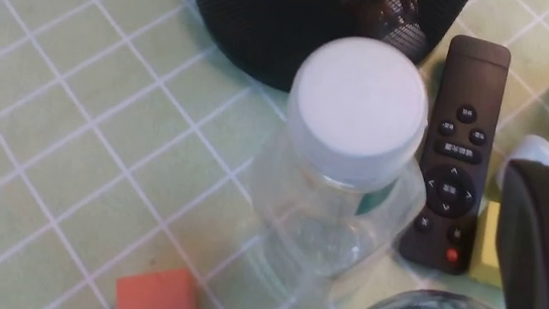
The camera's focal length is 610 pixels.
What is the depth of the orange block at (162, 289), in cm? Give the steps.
True size ≈ 3.9 cm
Edge pixels: (116, 289), (195, 289)
Size in pixels = 195 - 116 = 79 px
Depth = focal length × true size / size in pixels = 610 × 3.9 / 79 = 30.1 cm
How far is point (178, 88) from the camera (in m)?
0.404
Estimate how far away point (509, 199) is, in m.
0.107
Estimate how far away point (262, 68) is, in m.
0.387
